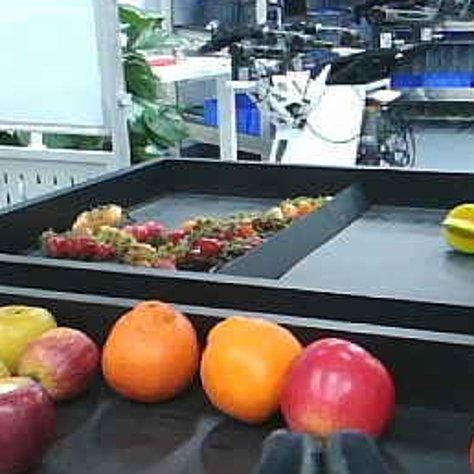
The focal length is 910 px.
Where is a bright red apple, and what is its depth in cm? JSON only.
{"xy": [340, 388], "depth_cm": 73.4}
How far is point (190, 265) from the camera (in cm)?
131.3
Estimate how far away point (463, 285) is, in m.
1.211
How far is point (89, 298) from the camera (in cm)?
97.3
